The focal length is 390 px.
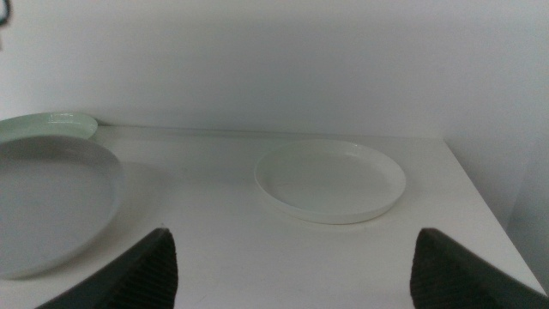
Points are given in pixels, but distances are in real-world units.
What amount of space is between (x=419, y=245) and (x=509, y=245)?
34.8cm

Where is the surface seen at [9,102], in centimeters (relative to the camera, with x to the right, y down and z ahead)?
(-46.0, -8.8, 67.3)

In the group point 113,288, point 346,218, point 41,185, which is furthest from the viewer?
point 41,185

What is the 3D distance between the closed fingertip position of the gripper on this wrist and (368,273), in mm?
268

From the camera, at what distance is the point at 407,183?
50.5 centimetres

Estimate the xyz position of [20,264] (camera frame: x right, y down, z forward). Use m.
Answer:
(-0.233, 0.102, 0.356)

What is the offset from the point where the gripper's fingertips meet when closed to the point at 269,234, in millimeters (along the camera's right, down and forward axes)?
(-12, 54, 290)

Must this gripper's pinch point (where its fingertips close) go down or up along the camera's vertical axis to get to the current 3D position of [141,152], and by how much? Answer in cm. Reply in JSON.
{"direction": "up", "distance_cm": 3.3}

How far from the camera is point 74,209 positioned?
429 millimetres

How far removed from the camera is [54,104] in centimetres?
66.6

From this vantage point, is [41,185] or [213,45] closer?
[41,185]

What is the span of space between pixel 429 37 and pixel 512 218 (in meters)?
0.348

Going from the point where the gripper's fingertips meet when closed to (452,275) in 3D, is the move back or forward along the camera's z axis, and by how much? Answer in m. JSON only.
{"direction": "back", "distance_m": 0.023}

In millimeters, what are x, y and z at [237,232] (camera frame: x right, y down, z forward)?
(-40, 83, 410)

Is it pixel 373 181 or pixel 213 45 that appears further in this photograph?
pixel 213 45

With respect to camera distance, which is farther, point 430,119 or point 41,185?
point 430,119

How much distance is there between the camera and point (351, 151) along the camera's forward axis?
556mm

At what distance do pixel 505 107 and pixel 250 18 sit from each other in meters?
0.409

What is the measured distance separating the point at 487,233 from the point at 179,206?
33.8 cm

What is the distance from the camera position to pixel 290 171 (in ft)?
1.687

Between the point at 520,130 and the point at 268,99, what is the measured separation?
1.302 feet

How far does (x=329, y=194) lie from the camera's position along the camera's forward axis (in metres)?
0.471

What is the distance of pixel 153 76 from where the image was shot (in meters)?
0.626

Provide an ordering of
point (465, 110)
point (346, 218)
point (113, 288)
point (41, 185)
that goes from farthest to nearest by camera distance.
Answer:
point (465, 110)
point (41, 185)
point (346, 218)
point (113, 288)

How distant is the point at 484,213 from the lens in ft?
1.463

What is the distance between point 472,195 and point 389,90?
20.2 cm

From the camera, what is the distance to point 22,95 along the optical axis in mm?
664
